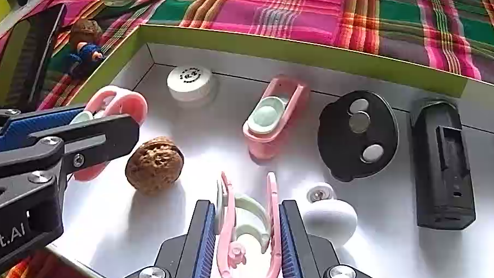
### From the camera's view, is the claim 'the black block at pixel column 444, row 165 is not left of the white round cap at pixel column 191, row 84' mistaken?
No.

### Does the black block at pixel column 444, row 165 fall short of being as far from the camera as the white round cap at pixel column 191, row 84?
Yes.

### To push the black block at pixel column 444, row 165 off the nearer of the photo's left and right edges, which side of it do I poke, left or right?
Left.

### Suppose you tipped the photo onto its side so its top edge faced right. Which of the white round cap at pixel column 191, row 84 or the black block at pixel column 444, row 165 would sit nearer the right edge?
The white round cap.

